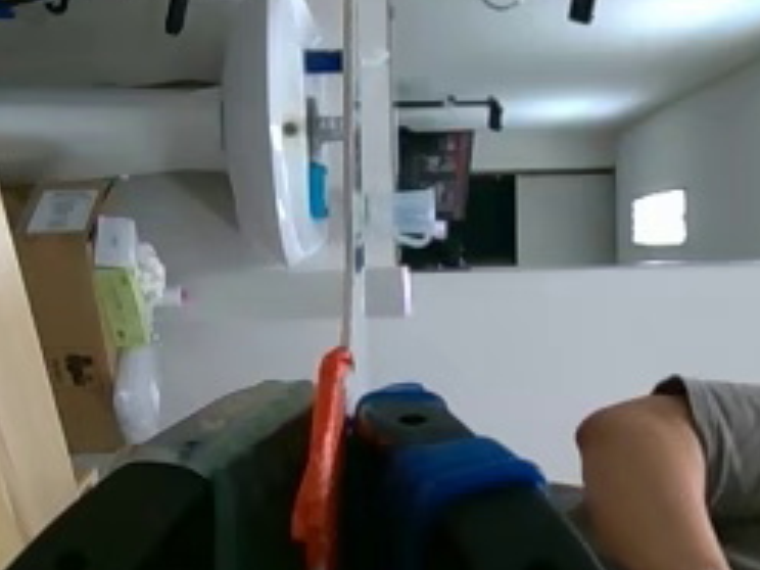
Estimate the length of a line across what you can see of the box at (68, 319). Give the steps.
Real size ≈ 49.1 cm
Edge pixels: (62, 182), (75, 451)
Size in the image = √((75 − 62)² + (451 − 182)²) = 269 px
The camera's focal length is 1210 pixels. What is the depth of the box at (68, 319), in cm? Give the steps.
Depth = focal length × real size / size in the image = 1210 × 49.1 / 269 = 220.9 cm
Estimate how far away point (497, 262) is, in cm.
259.1
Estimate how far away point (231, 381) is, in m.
2.365
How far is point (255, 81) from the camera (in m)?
2.104
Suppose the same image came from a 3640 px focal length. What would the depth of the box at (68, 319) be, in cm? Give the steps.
Depth = focal length × real size / size in the image = 3640 × 49.1 / 269 = 664.4 cm
